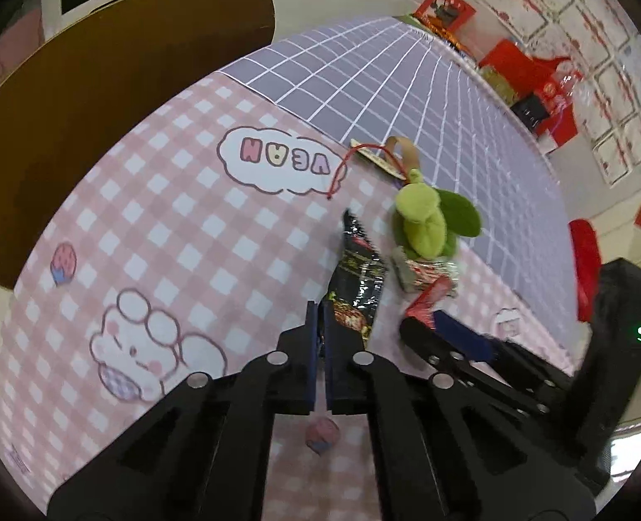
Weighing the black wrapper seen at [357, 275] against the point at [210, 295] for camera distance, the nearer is the point at [210, 295].
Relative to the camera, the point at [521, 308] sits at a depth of 25 centimeters.
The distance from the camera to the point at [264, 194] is 16 centimeters.
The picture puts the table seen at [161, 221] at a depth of 13 centimeters.
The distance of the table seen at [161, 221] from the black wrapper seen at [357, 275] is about 12 centimeters.
